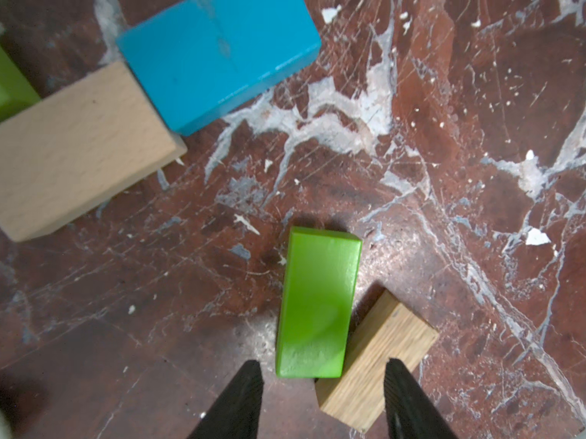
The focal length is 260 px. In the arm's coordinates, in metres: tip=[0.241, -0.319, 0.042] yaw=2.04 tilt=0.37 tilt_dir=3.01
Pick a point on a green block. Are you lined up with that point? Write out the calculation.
Green block: at (317, 301)
Going straight down, the gripper lands at: (315, 345)
Error right in the image ~ 0.001 m
Error up in the image ~ 0.020 m
Image right, in the arm's axes = (cos(yaw), sin(yaw)) = (cos(2.04), sin(2.04)) = (-0.452, 0.892)
Image up, in the arm's axes = (-sin(yaw), cos(yaw)) = (-0.892, -0.452)
Move = error right * image right + error up * image up = 0.001 * (-0.452, 0.892) + 0.020 * (-0.892, -0.452) = (-0.018, -0.008) m
Target = tip + move = (0.241, -0.319) + (-0.018, -0.008) = (0.223, -0.327) m
Length of the move = sqrt((-0.018)**2 + (-0.008)**2) = 0.01970 m
Lined up (within 0.02 m)? 0.01970 < 0.02, so yes
